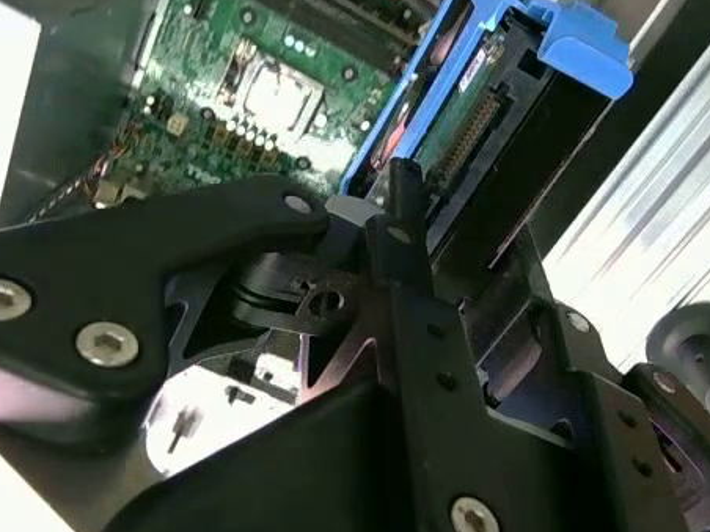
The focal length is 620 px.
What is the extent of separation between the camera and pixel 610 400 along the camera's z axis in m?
0.095

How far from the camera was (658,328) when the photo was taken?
0.517 meters

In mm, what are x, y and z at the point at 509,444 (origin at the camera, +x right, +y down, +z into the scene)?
(22, 25, 87)

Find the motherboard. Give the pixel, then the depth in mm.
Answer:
(244, 66), 422 mm

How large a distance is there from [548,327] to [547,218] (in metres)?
0.182

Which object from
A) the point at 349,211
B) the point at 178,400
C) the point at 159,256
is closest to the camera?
the point at 159,256

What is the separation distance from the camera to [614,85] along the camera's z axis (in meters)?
0.122

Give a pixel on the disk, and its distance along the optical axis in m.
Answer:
(481,115), 0.137 m

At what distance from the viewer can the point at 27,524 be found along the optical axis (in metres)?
0.069

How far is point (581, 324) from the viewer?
0.126m

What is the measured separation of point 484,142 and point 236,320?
68 mm

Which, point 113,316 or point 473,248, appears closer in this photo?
point 113,316

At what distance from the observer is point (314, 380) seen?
0.359ft

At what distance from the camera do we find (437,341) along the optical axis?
0.297 ft

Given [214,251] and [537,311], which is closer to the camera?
[214,251]

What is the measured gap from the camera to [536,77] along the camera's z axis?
5.09 inches

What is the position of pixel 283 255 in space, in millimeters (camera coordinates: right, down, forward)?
(-12, -2, 111)

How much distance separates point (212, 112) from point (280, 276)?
362 mm
